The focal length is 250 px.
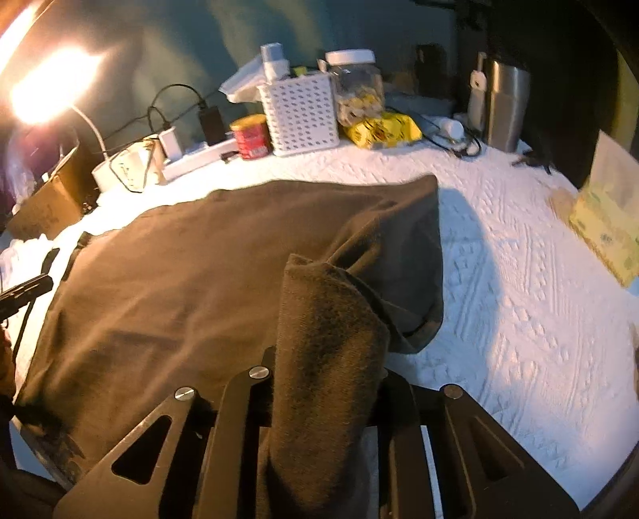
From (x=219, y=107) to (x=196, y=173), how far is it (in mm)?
125

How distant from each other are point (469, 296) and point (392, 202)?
0.346ft

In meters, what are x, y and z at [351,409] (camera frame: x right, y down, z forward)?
(0.011, 0.046, 0.065)

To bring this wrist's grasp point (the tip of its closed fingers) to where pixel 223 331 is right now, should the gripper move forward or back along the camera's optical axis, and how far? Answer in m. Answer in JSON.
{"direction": "forward", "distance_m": 0.027}

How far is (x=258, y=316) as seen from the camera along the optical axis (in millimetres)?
162

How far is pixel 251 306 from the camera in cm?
16.9

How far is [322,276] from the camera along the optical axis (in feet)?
0.280

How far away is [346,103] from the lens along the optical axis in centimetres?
28.7

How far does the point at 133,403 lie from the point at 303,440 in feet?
0.469

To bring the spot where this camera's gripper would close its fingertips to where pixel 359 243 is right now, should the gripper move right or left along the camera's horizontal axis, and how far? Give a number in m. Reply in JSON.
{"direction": "right", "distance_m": 0.025}

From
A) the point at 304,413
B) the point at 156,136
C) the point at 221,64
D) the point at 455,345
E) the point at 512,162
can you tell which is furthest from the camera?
the point at 156,136

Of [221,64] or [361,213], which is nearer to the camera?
[361,213]

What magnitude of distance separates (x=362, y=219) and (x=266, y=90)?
0.229 metres

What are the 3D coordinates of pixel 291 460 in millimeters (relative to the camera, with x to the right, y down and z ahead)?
(-8, 62, 57)

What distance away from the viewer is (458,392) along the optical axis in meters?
0.064

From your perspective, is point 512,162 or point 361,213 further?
point 512,162

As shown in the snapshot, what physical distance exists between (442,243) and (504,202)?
0.381 ft

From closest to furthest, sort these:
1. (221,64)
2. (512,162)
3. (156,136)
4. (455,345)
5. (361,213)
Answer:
(455,345)
(361,213)
(512,162)
(221,64)
(156,136)

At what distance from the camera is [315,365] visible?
7.3 centimetres

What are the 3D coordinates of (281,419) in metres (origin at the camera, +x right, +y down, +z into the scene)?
(-0.011, 0.050, 0.065)

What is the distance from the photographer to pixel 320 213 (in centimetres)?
21.9

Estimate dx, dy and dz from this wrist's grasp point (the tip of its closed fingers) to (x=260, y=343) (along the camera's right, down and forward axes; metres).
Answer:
(-0.037, 0.017, 0.017)

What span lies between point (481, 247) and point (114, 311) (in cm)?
34.0

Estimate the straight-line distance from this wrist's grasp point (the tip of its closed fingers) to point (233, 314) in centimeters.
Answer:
7.0

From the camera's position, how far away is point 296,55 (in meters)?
0.284

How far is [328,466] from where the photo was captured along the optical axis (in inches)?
2.16
